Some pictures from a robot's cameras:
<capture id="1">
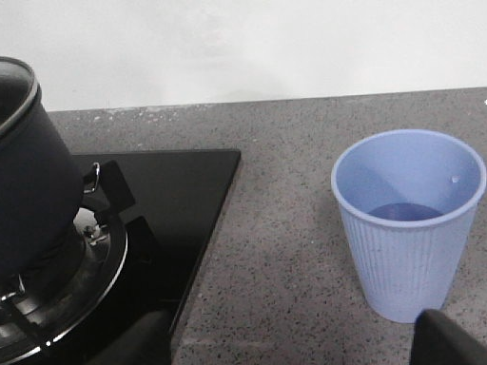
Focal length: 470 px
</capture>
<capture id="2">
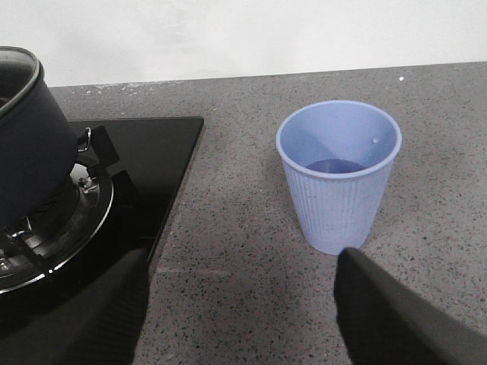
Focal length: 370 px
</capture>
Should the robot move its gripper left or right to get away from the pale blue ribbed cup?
Left.
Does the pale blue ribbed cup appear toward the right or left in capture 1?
Right.
